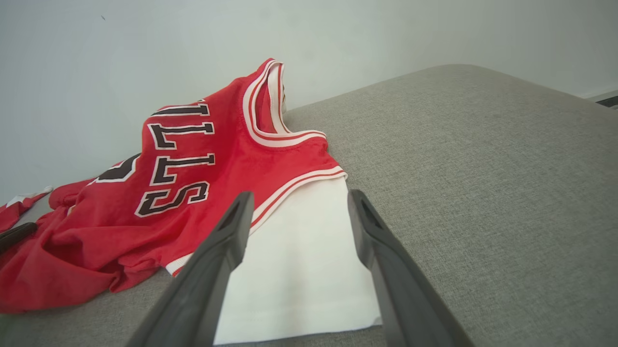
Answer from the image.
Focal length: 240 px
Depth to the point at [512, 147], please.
20.0 cm, roughly.

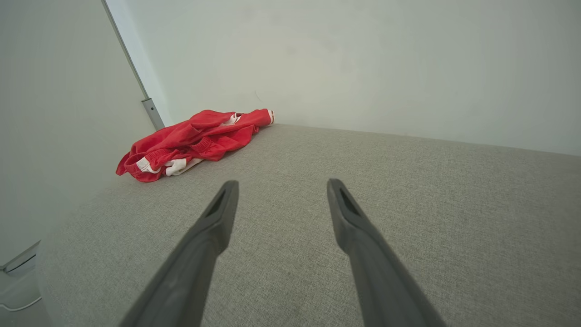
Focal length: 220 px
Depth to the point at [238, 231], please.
23.9 cm, roughly.

